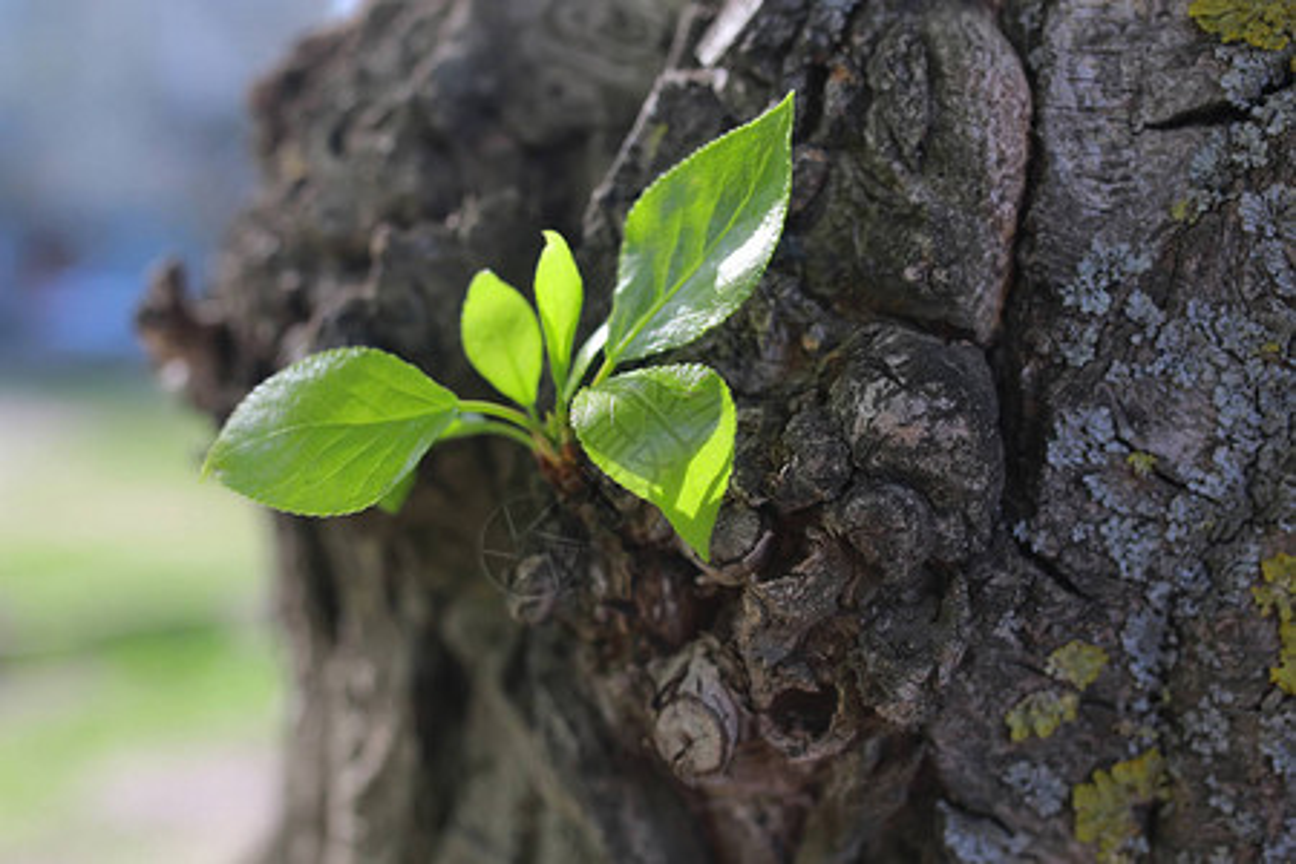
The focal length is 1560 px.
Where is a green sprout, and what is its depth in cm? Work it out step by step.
Position in the image: (511, 347)
Edge pixels: (240, 491), (781, 231)
Apparent size = sqrt((781 - 240)^2 + (491 - 231)^2) = 600 px
Physical size: about 7.6 cm
Depth = focal length * physical size / apparent size = 1560 * 7.6 / 600 = 19.8 cm
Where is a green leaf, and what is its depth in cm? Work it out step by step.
Position in the image: (701, 237)
Edge pixels: (617, 361), (790, 93)
Apparent size = sqrt((790 - 617)^2 + (361 - 93)^2) = 319 px
Physical size: about 4.0 cm
Depth = focal length * physical size / apparent size = 1560 * 4.0 / 319 = 19.6 cm
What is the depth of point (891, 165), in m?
0.211
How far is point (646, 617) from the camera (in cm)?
22.2
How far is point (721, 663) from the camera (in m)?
0.214
